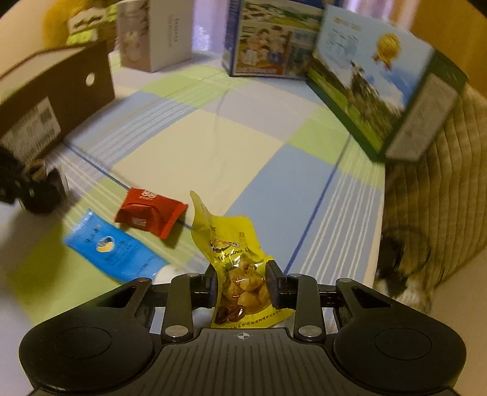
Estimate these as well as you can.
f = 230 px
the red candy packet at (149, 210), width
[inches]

The breadth of the red candy packet at (149, 210) is about 1.4 in.

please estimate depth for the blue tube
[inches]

Seen from the camera, the blue tube lies at a depth of 6.5 in.

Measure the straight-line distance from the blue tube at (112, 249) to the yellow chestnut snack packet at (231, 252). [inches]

The segment joining the blue tube and the yellow chestnut snack packet at (231, 252) has a length of 4.2 in.

